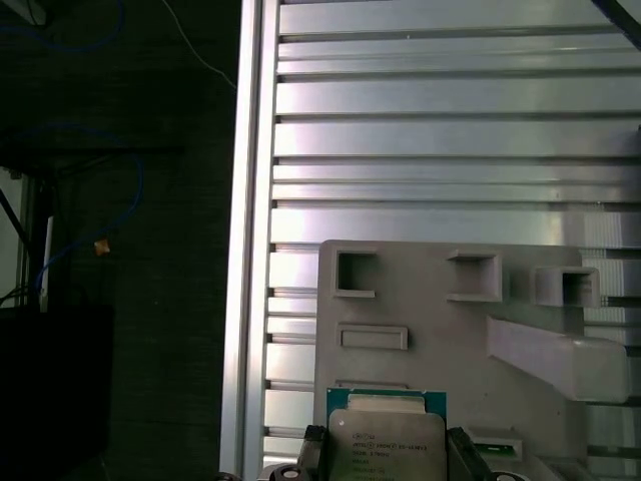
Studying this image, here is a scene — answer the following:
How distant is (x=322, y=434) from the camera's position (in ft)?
0.410

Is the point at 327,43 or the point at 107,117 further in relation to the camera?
the point at 107,117

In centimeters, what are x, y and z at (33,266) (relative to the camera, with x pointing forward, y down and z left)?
(107.0, 5.7, 78.6)

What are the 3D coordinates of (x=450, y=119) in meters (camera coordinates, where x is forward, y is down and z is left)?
(0.349, -0.111, -0.114)

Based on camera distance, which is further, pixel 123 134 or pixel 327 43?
pixel 123 134

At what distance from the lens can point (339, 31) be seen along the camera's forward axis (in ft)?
1.200

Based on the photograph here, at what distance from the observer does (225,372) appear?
0.348 m

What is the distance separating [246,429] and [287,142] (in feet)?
0.844

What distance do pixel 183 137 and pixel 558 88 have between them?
3.607 ft

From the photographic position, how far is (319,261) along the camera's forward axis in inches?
13.48

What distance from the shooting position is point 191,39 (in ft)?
4.102

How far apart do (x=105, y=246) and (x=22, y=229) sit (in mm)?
217

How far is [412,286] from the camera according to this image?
334 mm

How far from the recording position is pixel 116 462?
1.145 meters

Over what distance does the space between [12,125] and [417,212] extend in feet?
4.840

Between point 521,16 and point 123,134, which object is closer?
point 521,16

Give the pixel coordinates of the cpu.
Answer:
(386, 445)

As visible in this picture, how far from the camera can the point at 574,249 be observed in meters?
0.326
